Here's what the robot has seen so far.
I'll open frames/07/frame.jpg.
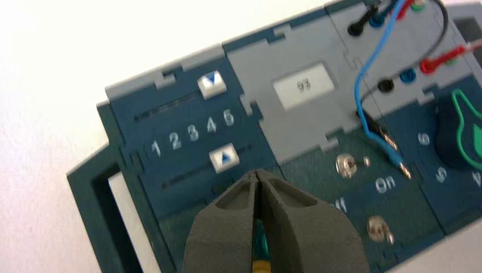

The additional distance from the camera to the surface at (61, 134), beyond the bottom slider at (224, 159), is 8.1 centimeters.
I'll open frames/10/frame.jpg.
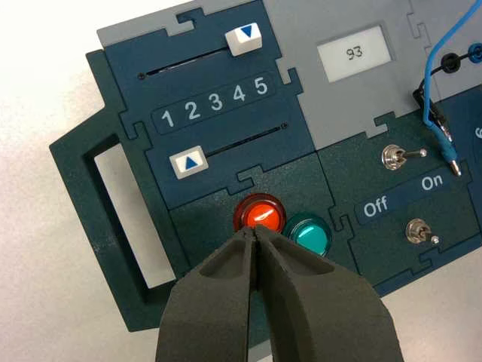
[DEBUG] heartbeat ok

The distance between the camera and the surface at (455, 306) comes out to 33.6 centimeters.
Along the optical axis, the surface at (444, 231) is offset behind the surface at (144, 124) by 4.5 centimeters.
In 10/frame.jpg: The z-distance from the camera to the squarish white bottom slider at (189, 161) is 18.6 centimeters.
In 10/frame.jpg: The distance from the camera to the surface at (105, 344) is 26.5 centimeters.
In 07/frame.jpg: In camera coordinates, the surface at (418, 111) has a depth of 21.0 centimeters.
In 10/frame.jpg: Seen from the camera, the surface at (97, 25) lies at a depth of 25.8 centimeters.
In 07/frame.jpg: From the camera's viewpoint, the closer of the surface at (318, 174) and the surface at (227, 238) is the surface at (227, 238).
